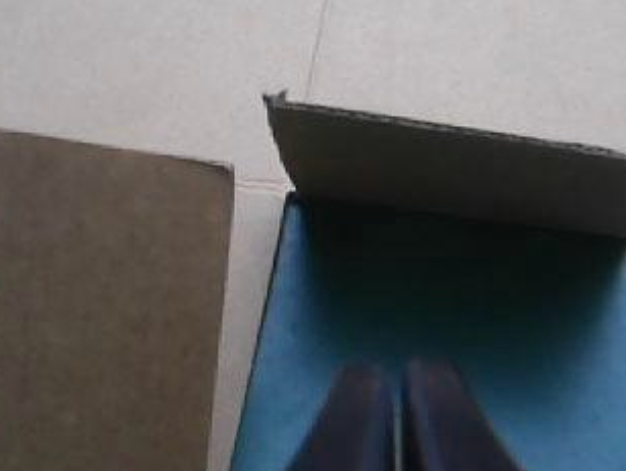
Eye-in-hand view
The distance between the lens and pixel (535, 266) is 27.6 cm.
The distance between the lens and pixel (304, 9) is 31.9 cm.
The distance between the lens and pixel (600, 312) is 26.9 cm.
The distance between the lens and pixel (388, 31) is 31.4 cm.
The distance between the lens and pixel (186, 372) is 24.2 cm.
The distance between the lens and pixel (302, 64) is 30.8 cm.
